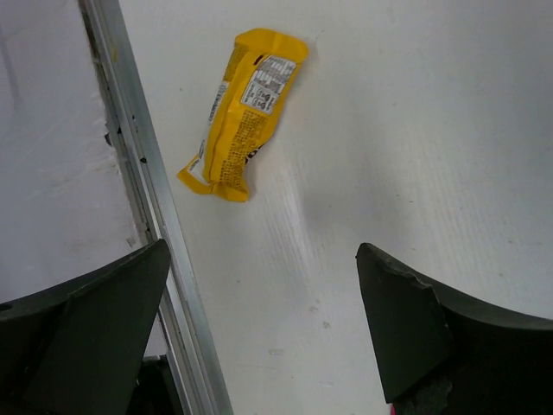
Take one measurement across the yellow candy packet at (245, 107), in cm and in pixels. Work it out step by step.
Physical size ≈ 12.6 cm
Edges: (210, 192), (277, 32)
Apparent size = √((277 - 210)² + (192 - 32)²) = 173 px
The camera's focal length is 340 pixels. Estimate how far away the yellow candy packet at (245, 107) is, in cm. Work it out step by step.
Depth = focal length × physical size / apparent size = 340 × 12.6 / 173 = 24.8 cm
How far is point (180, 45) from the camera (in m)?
0.28
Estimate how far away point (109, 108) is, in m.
0.31
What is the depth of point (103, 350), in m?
0.09
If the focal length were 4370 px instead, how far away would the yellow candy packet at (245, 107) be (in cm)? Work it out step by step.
Depth = focal length × physical size / apparent size = 4370 × 12.6 / 173 = 318.3 cm
